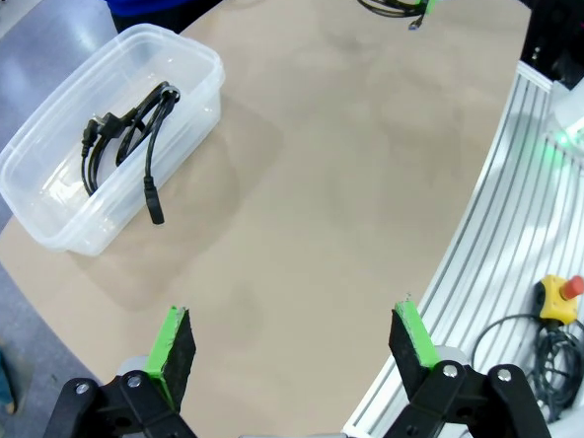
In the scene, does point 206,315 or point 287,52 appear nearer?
point 206,315

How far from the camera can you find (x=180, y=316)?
13.2 cm

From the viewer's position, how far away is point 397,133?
523 millimetres

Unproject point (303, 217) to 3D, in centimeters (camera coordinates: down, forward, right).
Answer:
(-0.2, 47.4, 1.5)

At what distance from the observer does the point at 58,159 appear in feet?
1.57

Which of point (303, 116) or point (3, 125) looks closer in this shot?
point (303, 116)

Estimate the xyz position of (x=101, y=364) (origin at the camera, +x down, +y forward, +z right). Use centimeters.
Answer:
(19.2, 40.0, -25.3)

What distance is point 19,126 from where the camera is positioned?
5.554 feet

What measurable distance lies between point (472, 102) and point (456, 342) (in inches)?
16.57

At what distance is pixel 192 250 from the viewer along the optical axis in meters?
0.46

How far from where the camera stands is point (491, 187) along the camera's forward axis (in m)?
0.65

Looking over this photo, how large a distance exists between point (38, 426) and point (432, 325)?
1.63 meters

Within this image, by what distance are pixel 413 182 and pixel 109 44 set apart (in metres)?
0.50

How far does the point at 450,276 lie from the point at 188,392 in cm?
46.9

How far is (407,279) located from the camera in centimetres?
44.3

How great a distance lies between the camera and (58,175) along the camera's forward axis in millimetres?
483

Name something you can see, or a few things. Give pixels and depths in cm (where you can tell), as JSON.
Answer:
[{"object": "emergency stop button", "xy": [565, 293], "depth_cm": 49.5}, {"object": "clear plastic bin", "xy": [36, 209]}]

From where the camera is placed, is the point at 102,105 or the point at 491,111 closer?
the point at 102,105
